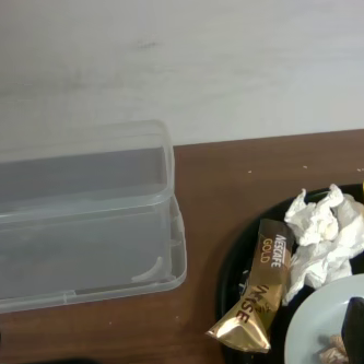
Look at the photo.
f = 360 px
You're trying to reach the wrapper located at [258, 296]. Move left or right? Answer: right
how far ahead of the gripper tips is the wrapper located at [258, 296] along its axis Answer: 141 millimeters
